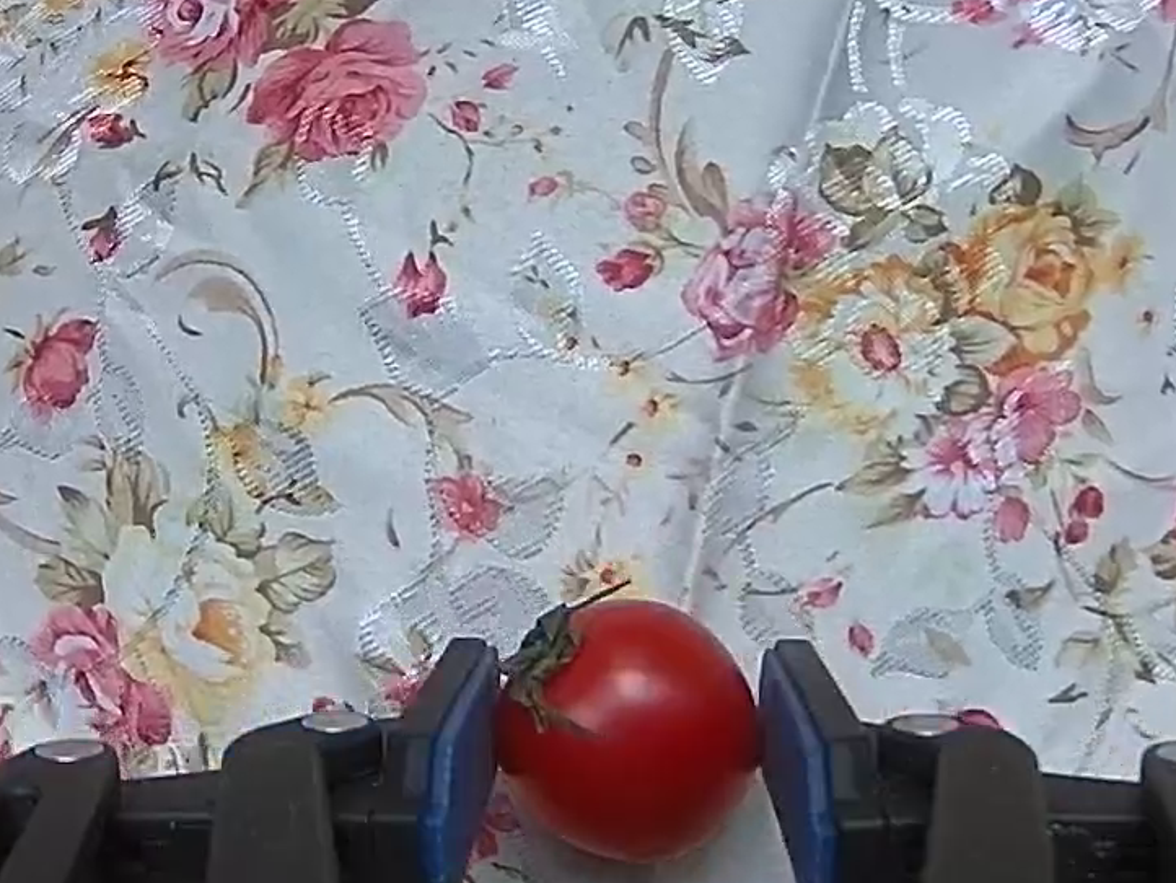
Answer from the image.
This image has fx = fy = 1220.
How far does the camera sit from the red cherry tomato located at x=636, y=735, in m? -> The camera is 0.139 meters from the red cherry tomato located at x=636, y=735.
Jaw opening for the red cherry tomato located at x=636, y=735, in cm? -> Best guess: 3.3 centimeters.
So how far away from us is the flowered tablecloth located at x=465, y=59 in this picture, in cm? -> 18.6 centimeters from the camera.
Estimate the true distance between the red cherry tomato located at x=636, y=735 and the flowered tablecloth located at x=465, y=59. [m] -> About 0.107 meters.
